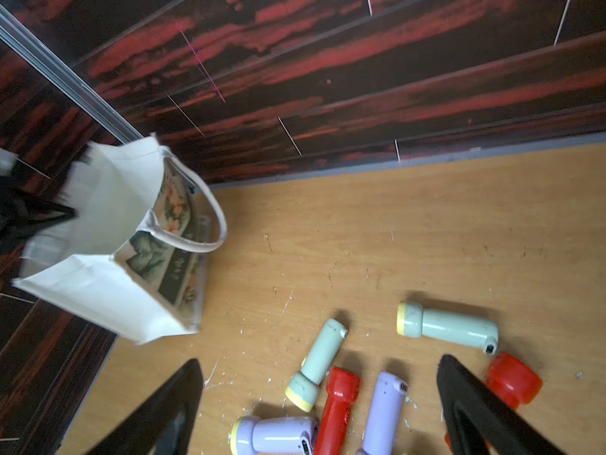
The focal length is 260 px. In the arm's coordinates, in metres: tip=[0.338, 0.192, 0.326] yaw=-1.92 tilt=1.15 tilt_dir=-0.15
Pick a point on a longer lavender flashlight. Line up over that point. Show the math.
Longer lavender flashlight: pixel (379, 438)
Where the gripper would land: (410, 416)
Error right in the image: about -0.036 m
Error up in the image: about -0.021 m
Image right, in the arm's axes = (cos(yaw), sin(yaw)) = (cos(-1.92), sin(-1.92)) = (-0.342, -0.940)
Image up, in the arm's axes = (-sin(yaw), cos(yaw)) = (0.940, -0.342)
Move = error right * image right + error up * image up = -0.036 * (-0.342, -0.940) + (-0.021) * (0.940, -0.342) = (-0.007, 0.041) m
Target = tip + move = (0.338, 0.192) + (-0.007, 0.041) = (0.331, 0.233) m
Distance to move = sqrt((-0.007)^2 + 0.041^2) = 0.042 m
Already lined up (within 0.02 m)? 0.042 >= 0.02, so no
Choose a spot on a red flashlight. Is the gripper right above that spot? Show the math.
Red flashlight: pixel (513, 381)
Where the gripper would land: (410, 416)
Error right in the image: about 0.117 m
Error up in the image: about 0.028 m
Image right, in the arm's axes = (cos(yaw), sin(yaw)) = (cos(-1.92), sin(-1.92)) = (-0.342, -0.940)
Image up, in the arm's axes = (-sin(yaw), cos(yaw)) = (0.940, -0.342)
Move = error right * image right + error up * image up = 0.117 * (-0.342, -0.940) + 0.028 * (0.940, -0.342) = (-0.014, -0.120) m
Target = tip + move = (0.338, 0.192) + (-0.014, -0.120) = (0.324, 0.072) m
Distance to move = sqrt((-0.014)^2 + (-0.120)^2) = 0.121 m
Lined up (within 0.02 m)? 0.121 >= 0.02, so no
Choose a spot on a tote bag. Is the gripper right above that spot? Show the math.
Tote bag: pixel (116, 264)
Where the gripper would land: (410, 416)
Error right in the image: about -0.316 m
Error up in the image: about 0.146 m
Image right, in the arm's axes = (cos(yaw), sin(yaw)) = (cos(-1.92), sin(-1.92)) = (-0.342, -0.940)
Image up, in the arm's axes = (-sin(yaw), cos(yaw)) = (0.940, -0.342)
Move = error right * image right + error up * image up = -0.316 * (-0.342, -0.940) + 0.146 * (0.940, -0.342) = (0.245, 0.247) m
Target = tip + move = (0.338, 0.192) + (0.245, 0.247) = (0.583, 0.439) m
Distance to move = sqrt(0.245^2 + 0.247^2) = 0.348 m
Lined up (within 0.02 m)? 0.348 >= 0.02, so no
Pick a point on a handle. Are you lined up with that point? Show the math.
Handle: pixel (149, 225)
Where the gripper would land: (410, 416)
Error right in the image: about -0.288 m
Error up in the image: about 0.200 m
Image right, in the arm's axes = (cos(yaw), sin(yaw)) = (cos(-1.92), sin(-1.92)) = (-0.342, -0.940)
Image up, in the arm's axes = (-sin(yaw), cos(yaw)) = (0.940, -0.342)
Move = error right * image right + error up * image up = -0.288 * (-0.342, -0.940) + 0.200 * (0.940, -0.342) = (0.286, 0.202) m
Target = tip + move = (0.338, 0.192) + (0.286, 0.202) = (0.624, 0.394) m
Distance to move = sqrt(0.286^2 + 0.202^2) = 0.350 m
Lined up (within 0.02 m)? 0.350 >= 0.02, so no
